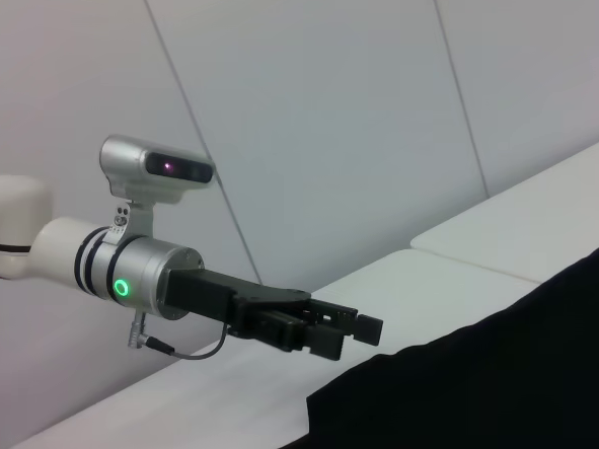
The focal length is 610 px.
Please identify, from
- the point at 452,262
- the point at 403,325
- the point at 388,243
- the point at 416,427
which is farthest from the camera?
the point at 388,243

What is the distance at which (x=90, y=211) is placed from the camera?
2.560 feet

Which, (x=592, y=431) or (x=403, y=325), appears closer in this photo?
(x=592, y=431)

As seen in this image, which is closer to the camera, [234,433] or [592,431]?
[592,431]

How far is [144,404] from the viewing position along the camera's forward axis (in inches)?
27.64

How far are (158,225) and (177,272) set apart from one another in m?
0.345

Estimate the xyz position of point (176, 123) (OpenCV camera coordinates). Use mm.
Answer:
(-158, -131, 795)

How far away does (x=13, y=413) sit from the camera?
0.769 m

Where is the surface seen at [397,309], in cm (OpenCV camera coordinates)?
(11.1, 9.6, 69.3)

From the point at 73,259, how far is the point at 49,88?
1.084ft

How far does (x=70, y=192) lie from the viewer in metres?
0.768

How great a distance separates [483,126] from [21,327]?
71.0 cm

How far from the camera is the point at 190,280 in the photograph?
1.547ft

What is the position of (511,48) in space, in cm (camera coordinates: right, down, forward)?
(32.2, -26.9, 93.8)

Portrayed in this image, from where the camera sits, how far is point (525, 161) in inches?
38.99

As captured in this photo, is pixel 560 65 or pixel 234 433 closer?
pixel 234 433

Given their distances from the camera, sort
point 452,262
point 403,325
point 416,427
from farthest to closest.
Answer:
point 452,262, point 403,325, point 416,427

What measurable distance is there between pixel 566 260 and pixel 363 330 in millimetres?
291

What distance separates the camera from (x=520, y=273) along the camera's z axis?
2.190ft

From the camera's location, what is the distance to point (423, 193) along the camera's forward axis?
0.939m

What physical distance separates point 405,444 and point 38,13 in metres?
0.615

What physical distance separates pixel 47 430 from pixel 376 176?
1.786 feet

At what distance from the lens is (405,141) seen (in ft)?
2.994
